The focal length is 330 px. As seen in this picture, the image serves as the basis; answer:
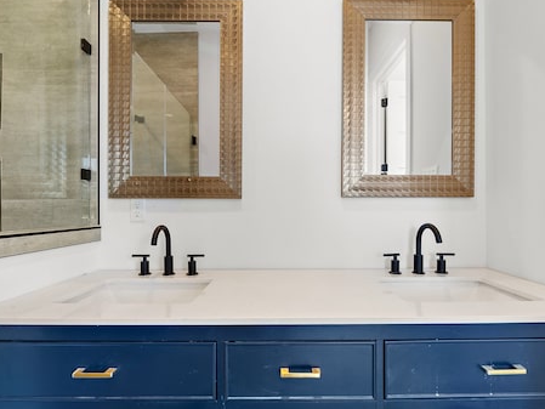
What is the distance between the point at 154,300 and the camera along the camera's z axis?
1317mm

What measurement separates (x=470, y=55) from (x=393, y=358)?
1.35 metres

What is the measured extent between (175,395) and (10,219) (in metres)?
1.02

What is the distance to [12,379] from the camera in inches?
34.3

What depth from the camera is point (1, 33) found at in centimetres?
152

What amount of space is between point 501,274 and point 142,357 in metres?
1.37

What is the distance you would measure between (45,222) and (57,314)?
0.61m

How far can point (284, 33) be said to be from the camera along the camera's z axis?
4.83 ft

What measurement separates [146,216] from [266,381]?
0.94 m

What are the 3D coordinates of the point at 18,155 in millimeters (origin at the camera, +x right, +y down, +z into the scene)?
(-1077, -206, 1472)

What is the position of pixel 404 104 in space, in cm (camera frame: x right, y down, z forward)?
(58, -44, 145)

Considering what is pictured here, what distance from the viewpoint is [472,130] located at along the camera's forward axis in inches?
57.6

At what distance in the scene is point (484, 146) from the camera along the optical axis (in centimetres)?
148

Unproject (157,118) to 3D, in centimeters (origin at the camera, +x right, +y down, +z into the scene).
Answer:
(-50, -38, 149)

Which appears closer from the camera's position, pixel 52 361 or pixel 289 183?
pixel 52 361

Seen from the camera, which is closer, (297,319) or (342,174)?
(297,319)

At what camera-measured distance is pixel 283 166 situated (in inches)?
58.5

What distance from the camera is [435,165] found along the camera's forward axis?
1.47m

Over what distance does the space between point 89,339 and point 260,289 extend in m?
0.51

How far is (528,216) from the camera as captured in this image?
1229 millimetres

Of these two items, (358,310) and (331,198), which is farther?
(331,198)
